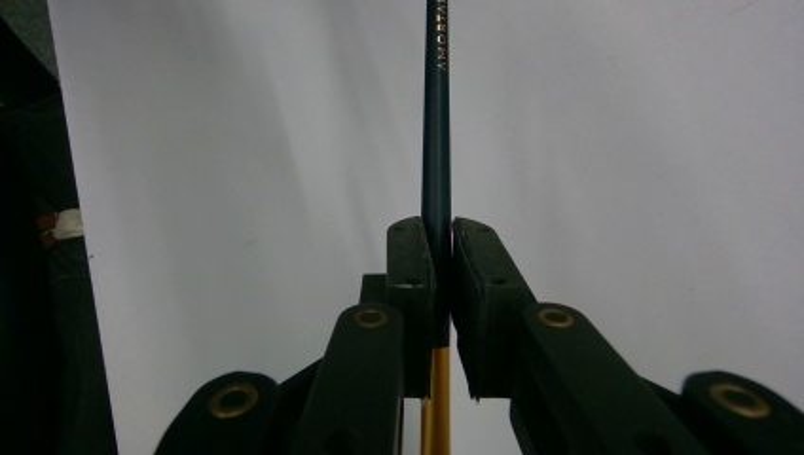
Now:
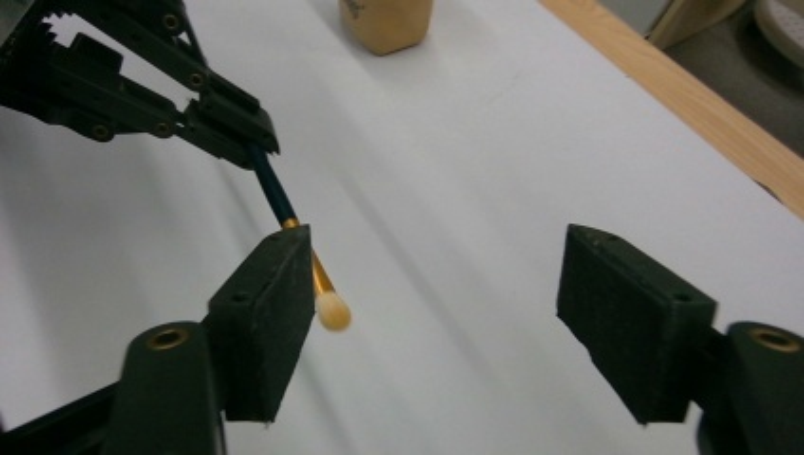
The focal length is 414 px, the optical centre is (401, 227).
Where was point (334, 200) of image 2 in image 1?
[492, 110]
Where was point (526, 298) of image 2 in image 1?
[704, 298]
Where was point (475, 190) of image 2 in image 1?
[675, 138]
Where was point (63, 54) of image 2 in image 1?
moved
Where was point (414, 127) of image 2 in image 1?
[614, 31]
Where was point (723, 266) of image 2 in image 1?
out of view
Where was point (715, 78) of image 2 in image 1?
out of view
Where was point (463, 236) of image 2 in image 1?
[645, 197]
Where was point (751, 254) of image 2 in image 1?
out of view
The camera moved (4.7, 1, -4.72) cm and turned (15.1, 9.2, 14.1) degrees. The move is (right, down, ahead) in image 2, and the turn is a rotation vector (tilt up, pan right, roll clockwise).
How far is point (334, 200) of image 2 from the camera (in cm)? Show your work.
Match in image 1: (492, 110)
Lens distortion: small
With the camera's turn undone = (492, 110) rotated by (-15.1, -9.2, -14.1) degrees = (406, 213)
Shift in x = 406 - 334 = 72 px
Pixels from centre = 406 - 401 = 5 px
Depth = (focal length * move right - pixels from centre * move ahead) / shift = (414 * 4.7 - 5 * (-4.72)) / 72 = (1945.8 - (-23.6)) / 72 = 1969.4 / 72 = 27.4 cm
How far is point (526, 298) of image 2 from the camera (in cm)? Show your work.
Match in image 1: (704, 298)
Lens distortion: small
With the camera's turn undone = (704, 298) rotated by (-15.1, -9.2, -14.1) degrees = (646, 336)
Shift in x = 646 - 526 = 120 px
Pixels from centre = 646 - 401 = 245 px
Depth = (focal length * move right - pixels from centre * move ahead) / shift = (414 * 4.7 - 245 * (-4.72)) / 120 = (1945.8 - (-1156.4)) / 120 = 3102.2 / 120 = 25.9 cm
